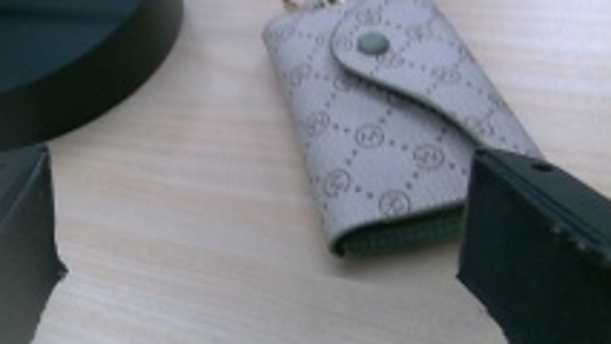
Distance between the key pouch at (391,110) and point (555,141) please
5.7 cm
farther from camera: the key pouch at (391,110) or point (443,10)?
Point (443,10)
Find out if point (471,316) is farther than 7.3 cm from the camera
Yes
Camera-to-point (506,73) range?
23.9 cm
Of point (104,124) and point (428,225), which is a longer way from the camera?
Point (104,124)
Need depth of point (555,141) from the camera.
21.7 cm
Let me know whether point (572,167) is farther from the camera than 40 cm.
No
